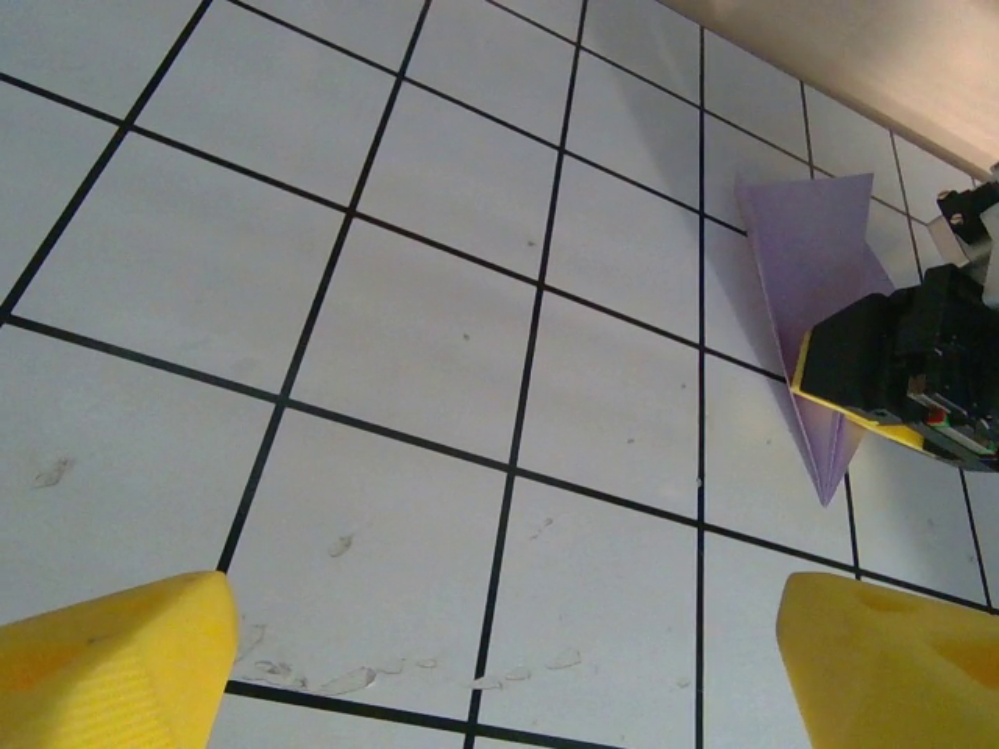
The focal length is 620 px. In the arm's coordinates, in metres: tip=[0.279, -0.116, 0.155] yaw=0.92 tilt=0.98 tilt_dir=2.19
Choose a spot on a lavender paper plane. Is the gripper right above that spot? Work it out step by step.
Lavender paper plane: pixel (817, 264)
Spot straight below the gripper: (333, 644)
Error right in the image ≈ 0.288 m
Error up in the image ≈ 0.239 m
Image right, in the arm's axes = (cos(yaw), sin(yaw)) = (cos(0.92), sin(0.92)) = (0.606, 0.796)
Image up, in the arm's axes = (-sin(yaw), cos(yaw)) = (-0.796, 0.606)
Move = error right * image right + error up * image up = 0.288 * (0.606, 0.796) + 0.239 * (-0.796, 0.606) = (-0.016, 0.374) m
New position = tip + move = (0.279, -0.116) + (-0.016, 0.374) = (0.263, 0.258) m
Distance to move = sqrt((-0.016)^2 + 0.374^2) = 0.374 m
Lined up (within 0.02 m)? 0.374 >= 0.02, so no
